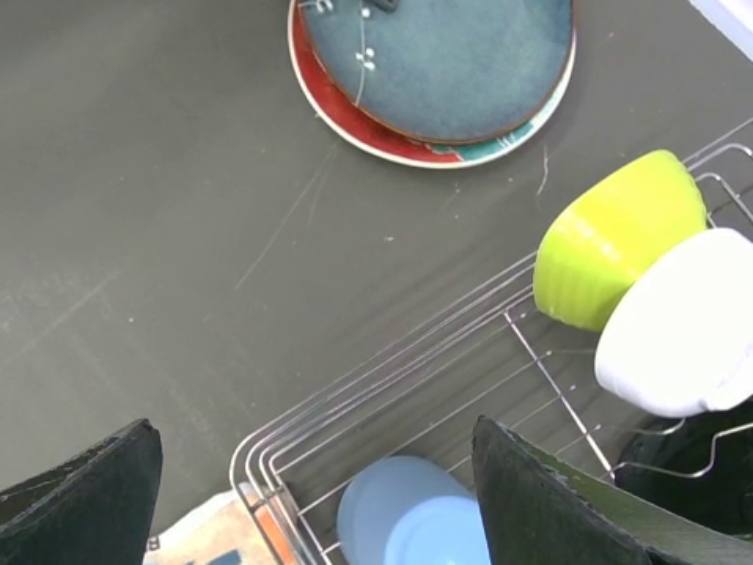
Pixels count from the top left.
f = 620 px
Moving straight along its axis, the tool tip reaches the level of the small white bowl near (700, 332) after 121 mm.
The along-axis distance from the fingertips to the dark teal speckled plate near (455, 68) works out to 367 mm.
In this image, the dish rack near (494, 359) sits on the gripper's right.
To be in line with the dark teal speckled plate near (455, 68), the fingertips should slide 96 mm to the right.
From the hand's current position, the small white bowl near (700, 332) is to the right.
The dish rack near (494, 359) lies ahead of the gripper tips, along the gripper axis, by 202 mm.
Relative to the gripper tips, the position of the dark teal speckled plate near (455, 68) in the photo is higher.
